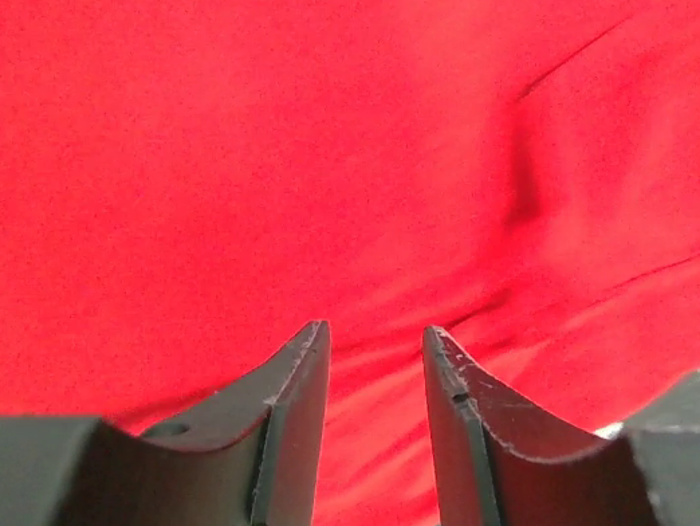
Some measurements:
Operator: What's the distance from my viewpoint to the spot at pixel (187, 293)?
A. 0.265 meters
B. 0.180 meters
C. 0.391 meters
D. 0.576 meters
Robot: A. 0.265 meters
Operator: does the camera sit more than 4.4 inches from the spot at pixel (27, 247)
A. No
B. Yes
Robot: B. Yes
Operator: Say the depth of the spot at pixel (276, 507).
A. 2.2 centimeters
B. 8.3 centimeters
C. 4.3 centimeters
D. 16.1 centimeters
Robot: B. 8.3 centimeters
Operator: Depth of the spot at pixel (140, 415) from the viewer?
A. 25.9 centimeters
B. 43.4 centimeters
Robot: A. 25.9 centimeters
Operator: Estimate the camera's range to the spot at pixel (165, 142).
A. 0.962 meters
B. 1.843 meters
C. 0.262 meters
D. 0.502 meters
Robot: C. 0.262 meters
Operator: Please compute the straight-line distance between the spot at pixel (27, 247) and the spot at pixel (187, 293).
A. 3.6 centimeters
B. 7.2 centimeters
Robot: B. 7.2 centimeters
